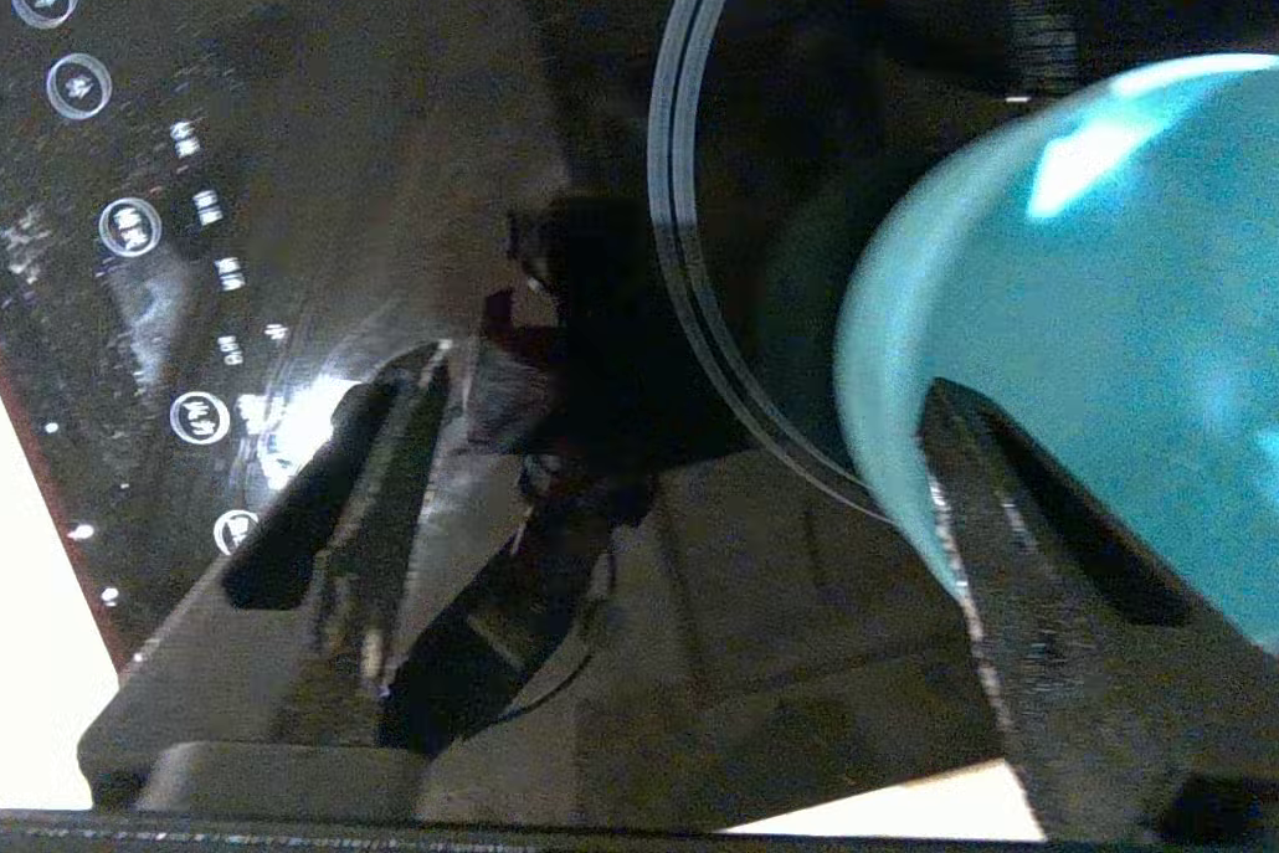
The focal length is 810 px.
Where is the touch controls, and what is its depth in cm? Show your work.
Pixel: (128, 226)
Edges: (98, 227), (162, 227)
Span in the image = 162 - 98 = 64 px
True span ≈ 1.4 cm
Distance from the camera = focal length · true span / span in the image = 810 · 1.4 / 64 = 17.7 cm
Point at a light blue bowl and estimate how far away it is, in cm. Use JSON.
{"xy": [1130, 333], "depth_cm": 18.7}
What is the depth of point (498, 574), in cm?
20.5
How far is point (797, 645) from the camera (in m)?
0.213
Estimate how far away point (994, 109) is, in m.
0.185
